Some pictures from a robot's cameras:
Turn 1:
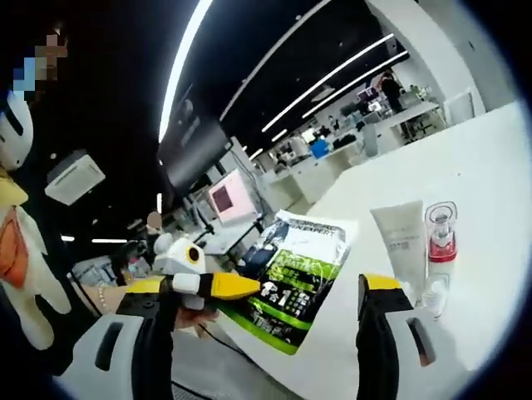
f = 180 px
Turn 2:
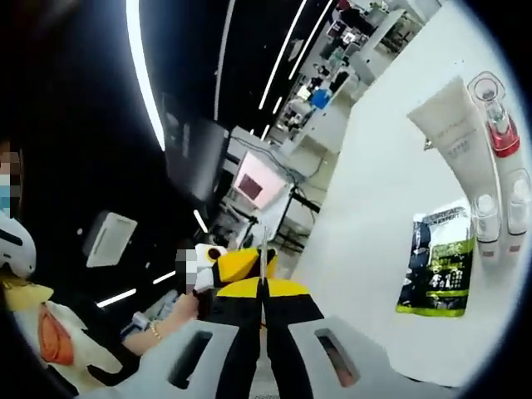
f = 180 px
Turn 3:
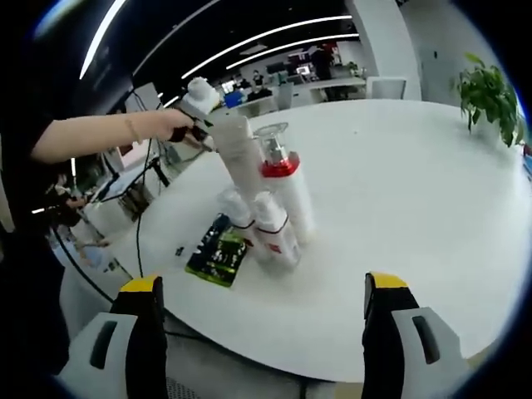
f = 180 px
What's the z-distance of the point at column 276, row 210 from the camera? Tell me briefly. About 6.9 inches from the camera.
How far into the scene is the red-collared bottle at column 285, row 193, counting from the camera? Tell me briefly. Approximately 7.6 inches.
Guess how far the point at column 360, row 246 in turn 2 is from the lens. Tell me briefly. Depth: 13.2 inches.
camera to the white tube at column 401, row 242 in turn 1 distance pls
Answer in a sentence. The camera is 5.5 inches from the white tube at column 401, row 242 in turn 1.
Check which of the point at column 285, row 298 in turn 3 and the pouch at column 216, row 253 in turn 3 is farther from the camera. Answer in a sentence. The pouch at column 216, row 253 in turn 3 is further.
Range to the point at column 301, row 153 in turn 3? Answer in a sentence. The point at column 301, row 153 in turn 3 sits about 18.9 inches away.
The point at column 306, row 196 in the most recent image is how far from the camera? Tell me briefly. Estimated at 8.3 inches.
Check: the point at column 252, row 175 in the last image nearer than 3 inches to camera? No
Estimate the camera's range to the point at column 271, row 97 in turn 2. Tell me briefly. 193.8 inches.
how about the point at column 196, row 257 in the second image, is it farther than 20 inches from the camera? No
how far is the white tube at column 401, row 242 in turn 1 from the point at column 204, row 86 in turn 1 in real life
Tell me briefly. Around 126.7 inches, point to point.
